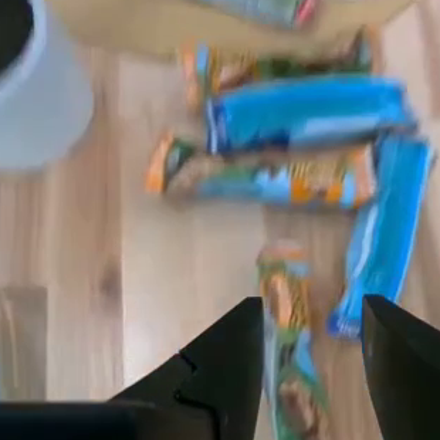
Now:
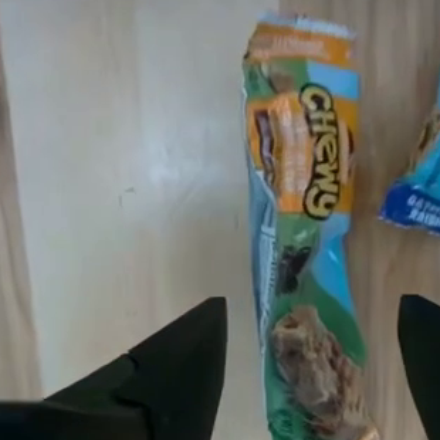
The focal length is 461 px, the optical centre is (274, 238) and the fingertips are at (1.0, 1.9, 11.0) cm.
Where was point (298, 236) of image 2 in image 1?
[289, 339]
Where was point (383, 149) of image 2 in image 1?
[323, 302]
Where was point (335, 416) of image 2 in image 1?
[315, 437]
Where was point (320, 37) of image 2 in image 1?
[289, 250]
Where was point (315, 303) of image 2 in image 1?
[299, 373]
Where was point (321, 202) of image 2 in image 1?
[297, 322]
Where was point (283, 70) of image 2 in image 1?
[275, 265]
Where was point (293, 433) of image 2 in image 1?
out of view
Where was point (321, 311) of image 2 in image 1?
[302, 378]
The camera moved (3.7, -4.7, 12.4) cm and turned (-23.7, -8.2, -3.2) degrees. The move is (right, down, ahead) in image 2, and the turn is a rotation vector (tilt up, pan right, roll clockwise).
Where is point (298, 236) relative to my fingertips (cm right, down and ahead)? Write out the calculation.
Match in image 1: (289, 339)
Lens distortion: small
With the camera's turn undone = (289, 339) rotated by (23.7, 8.2, 3.2) degrees = (356, 148)
Shift in y = 148 - 236 = -88 px
Pixels from centre = 148 - 238 = -90 px
Depth = (focal length · move down - pixels from centre · move ahead) / shift = (461 · (-4.7) - (-90) · 12.4) / (-88) = (-2166.7 - (-1116)) / (-88) = -1050.7 / (-88) = 11.9 cm
Right of the camera = (x - centre x) · depth / focal length = (298 - 274) · 11.9 / 461 = 0.6 cm
Down from the camera = (y - centre y) · depth / focal length = (236 - 238) · 11.9 / 461 = -0.1 cm
Offset = (right, down, depth) - fingertips = (0.6, -0.1, 11.9) - (1.0, 1.9, 11.0) = (-0.4, -2.0, 0.9) cm
Would closing now pinch that exact spot? no
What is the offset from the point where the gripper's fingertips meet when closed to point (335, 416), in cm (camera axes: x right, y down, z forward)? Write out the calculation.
Match in image 1: (315, 437)
Lens distortion: small
With the camera's turn undone = (315, 437) rotated by (23.7, 8.2, 3.2) degrees = (372, 240)
Shift in y = 240 - 416 = -176 px
Pixels from centre = 240 - 238 = 2 px
Depth = (focal length · move down - pixels from centre · move ahead) / shift = (461 · (-4.7) - 2 · 12.4) / (-176) = (-2166.7 - 24.8) / (-176) = -2191.5 / (-176) = 12.5 cm
Right of the camera = (x - centre x) · depth / focal length = (335 - 274) · 12.5 / 461 = 1.7 cm
Down from the camera = (y - centre y) · depth / focal length = (416 - 238) · 12.5 / 461 = 4.8 cm
Offset = (right, down, depth) - fingertips = (1.7, 4.8, 12.5) - (1.0, 1.9, 11.0) = (0.7, 2.9, 1.5) cm
Would closing now pinch that exact spot? no
